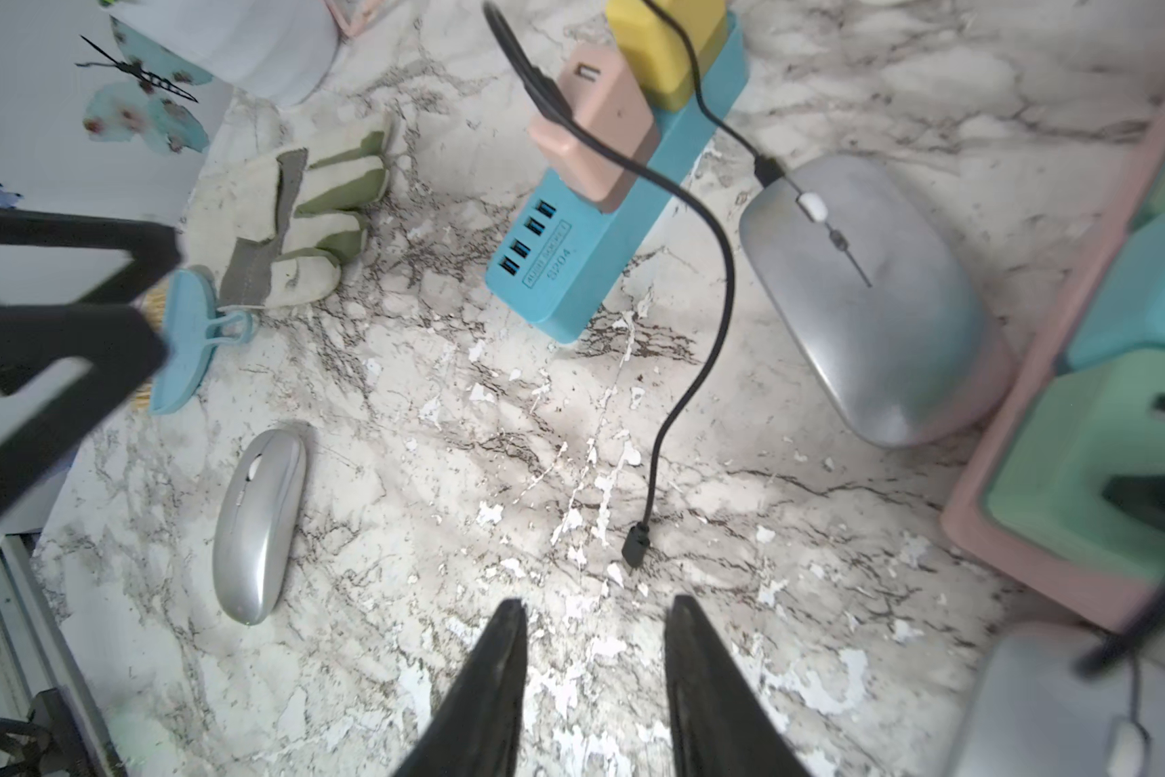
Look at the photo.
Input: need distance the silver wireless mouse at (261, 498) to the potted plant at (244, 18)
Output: around 322 millimetres
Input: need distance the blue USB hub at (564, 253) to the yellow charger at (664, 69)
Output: around 79 millimetres
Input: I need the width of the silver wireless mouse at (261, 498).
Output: around 49 millimetres
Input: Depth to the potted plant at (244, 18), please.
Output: around 333 millimetres
